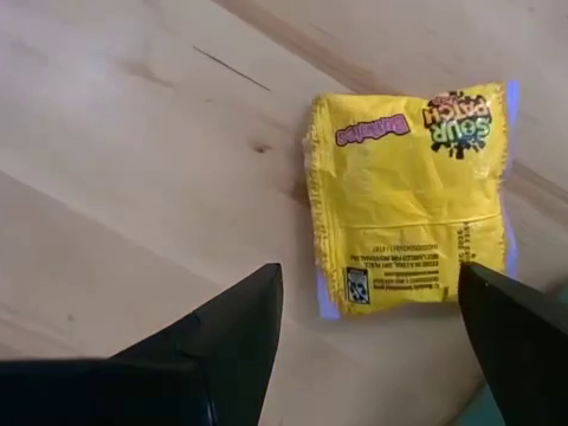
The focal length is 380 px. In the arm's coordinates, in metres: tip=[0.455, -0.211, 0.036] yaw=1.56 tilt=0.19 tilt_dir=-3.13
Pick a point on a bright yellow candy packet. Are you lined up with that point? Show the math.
Bright yellow candy packet: pixel (410, 213)
Where the gripper would land: (371, 258)
Error right in the image ≈ 0.012 m
Error up in the image ≈ 0.015 m
Image right, in the arm's axes = (cos(yaw), sin(yaw)) = (cos(1.56), sin(1.56)) = (0.011, 1.000)
Image up, in the arm's axes = (-sin(yaw), cos(yaw)) = (-1.000, 0.011)
Move = error right × image right + error up × image up = 0.012 × (0.011, 1.000) + 0.015 × (-1.000, 0.011) = (-0.015, 0.012) m
New position = tip + move = (0.455, -0.211) + (-0.015, 0.012) = (0.440, -0.199) m
Length of the move = √((-0.015)² + 0.012²) = 0.019 m
Lined up (within 0.02 m)? 0.019 < 0.02, so yes
